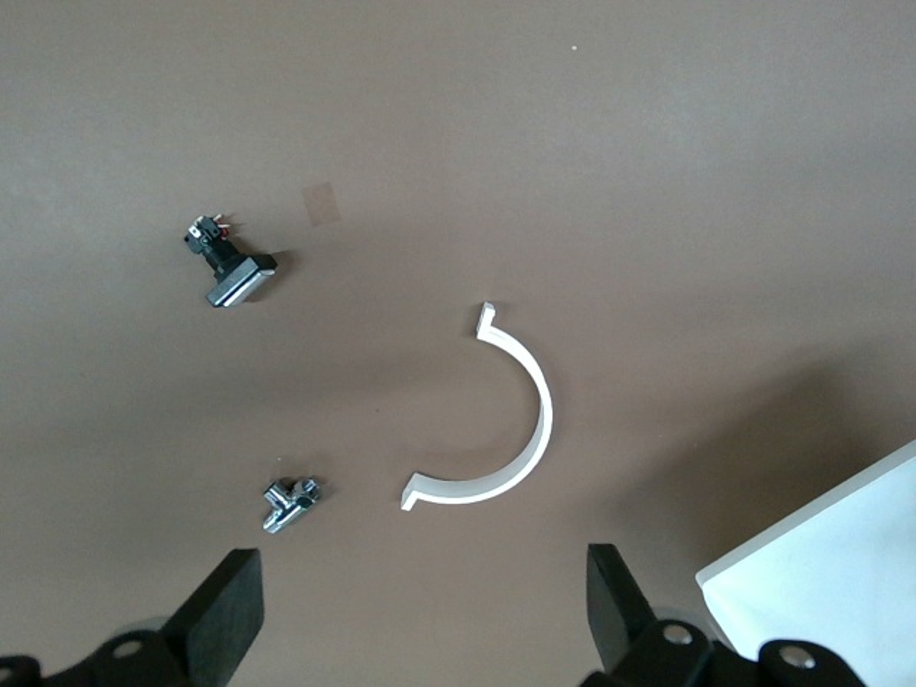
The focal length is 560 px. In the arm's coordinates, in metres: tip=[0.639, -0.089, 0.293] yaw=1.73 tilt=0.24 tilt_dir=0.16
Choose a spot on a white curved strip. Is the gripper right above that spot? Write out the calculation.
White curved strip: pixel (424, 487)
Where the gripper would land: (448, 309)
Error right in the picture ~ -0.025 m
Error up in the picture ~ -0.156 m
Picture right, in the arm's axes = (cos(yaw), sin(yaw)) = (cos(1.73), sin(1.73)) = (-0.159, 0.987)
Picture up, in the arm's axes = (-sin(yaw), cos(yaw)) = (-0.987, -0.159)
Move = error right * picture right + error up * picture up = -0.025 * (-0.159, 0.987) + (-0.156) * (-0.987, -0.159) = (0.158, 0.000) m
Goal = tip + move = (0.639, -0.089) + (0.158, 0.000) = (0.797, -0.089) m
Distance to move = sqrt(0.158**2 + 0.000**2) = 0.158 m
Lined up (within 0.02 m)? 0.158 >= 0.02, so no
